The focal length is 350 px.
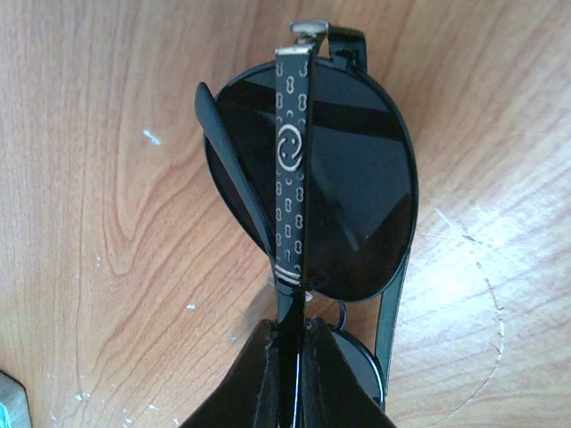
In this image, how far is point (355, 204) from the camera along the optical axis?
0.090m

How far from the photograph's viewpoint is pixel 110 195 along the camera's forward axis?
131mm

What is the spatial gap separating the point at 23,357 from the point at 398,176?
30.1cm

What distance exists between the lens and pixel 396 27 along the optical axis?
7.3 cm

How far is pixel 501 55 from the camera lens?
7.0 cm

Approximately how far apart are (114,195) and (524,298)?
137 mm

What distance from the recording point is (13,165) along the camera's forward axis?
0.465 ft

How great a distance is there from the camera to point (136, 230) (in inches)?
5.34

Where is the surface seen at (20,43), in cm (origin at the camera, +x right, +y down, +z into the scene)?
(-8.4, -5.3, 10.9)

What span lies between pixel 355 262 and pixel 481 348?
5.1 cm

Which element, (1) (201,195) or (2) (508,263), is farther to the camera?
(1) (201,195)

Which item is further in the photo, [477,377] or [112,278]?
[112,278]

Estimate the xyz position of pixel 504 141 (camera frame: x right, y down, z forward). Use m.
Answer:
(0.049, -0.016, 0.077)

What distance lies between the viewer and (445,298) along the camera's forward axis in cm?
10.3

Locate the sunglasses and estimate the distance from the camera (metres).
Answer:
[348,178], 0.087 metres

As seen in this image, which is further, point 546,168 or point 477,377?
point 477,377

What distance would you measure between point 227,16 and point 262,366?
80 mm

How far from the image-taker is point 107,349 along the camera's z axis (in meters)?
0.199
